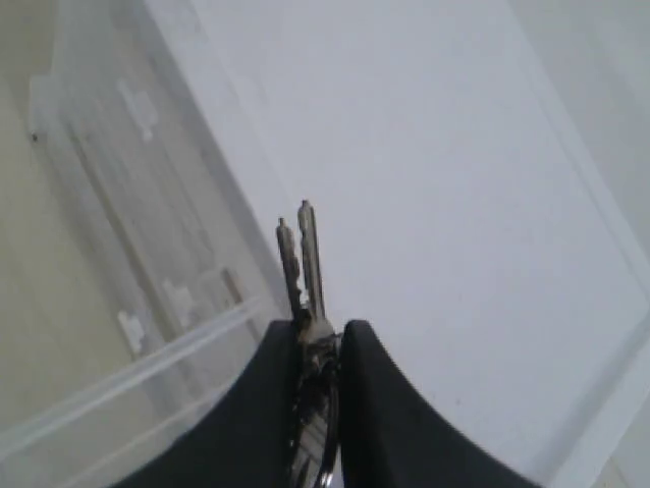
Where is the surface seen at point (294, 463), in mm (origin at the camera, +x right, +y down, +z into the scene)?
(-7, 48, 113)

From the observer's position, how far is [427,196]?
0.254 meters

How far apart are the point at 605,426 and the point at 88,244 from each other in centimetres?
36.4

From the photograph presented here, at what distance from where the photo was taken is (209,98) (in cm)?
20.6

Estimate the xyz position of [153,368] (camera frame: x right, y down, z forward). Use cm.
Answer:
(-13.1, 9.5, 39.1)

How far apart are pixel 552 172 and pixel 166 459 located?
306 millimetres

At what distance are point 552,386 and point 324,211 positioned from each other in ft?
0.495

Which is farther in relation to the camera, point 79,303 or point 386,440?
point 79,303

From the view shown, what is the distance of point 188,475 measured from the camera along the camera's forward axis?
6.1 cm

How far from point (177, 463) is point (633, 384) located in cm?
30.1

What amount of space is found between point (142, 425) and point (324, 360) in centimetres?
31.5

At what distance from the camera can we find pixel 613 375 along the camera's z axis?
11.27 inches

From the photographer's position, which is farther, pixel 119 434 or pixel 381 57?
pixel 119 434

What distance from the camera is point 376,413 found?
3.13 inches

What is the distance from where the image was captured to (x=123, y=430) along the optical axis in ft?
1.215

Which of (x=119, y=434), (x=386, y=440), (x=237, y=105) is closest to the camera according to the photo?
(x=386, y=440)

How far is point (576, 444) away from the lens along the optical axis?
0.837ft

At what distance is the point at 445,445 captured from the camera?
7.1 centimetres

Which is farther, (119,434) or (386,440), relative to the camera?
(119,434)

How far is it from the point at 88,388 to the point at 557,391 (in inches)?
12.09

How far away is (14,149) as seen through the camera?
382 millimetres

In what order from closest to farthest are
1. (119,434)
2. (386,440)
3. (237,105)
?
(386,440), (237,105), (119,434)

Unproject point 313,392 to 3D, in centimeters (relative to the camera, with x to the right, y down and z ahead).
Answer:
(-0.3, 3.3, 11.4)
